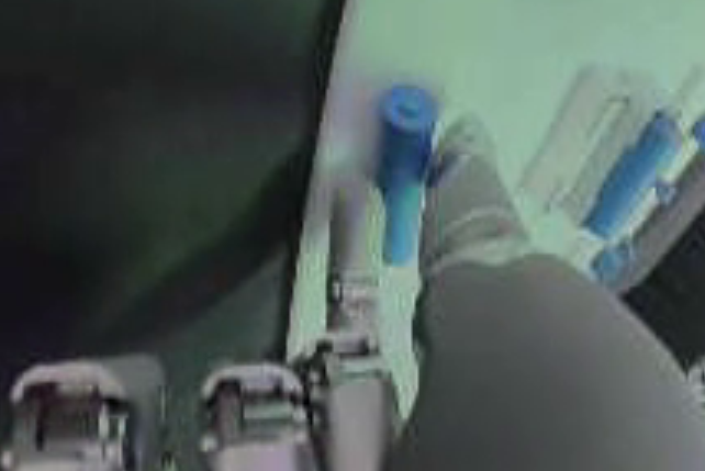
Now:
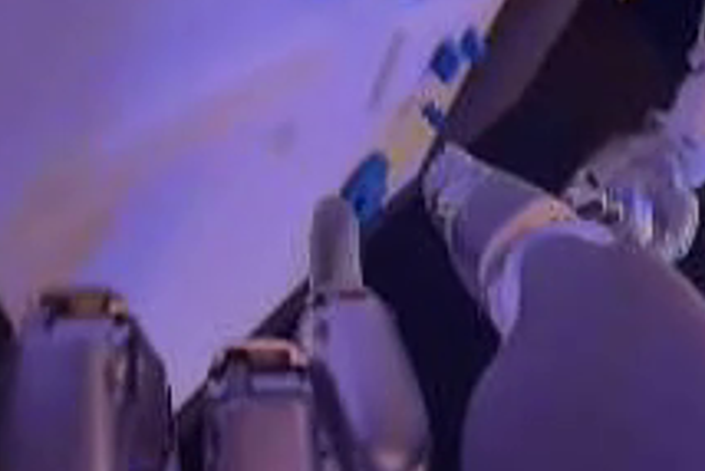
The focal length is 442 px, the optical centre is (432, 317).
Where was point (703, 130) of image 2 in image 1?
out of view
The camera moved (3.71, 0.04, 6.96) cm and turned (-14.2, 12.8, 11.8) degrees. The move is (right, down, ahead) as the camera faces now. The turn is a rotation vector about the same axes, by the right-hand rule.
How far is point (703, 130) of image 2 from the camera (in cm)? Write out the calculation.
In image 1: out of view, so can't triangulate
Depth by eye ≈ 31.8 cm
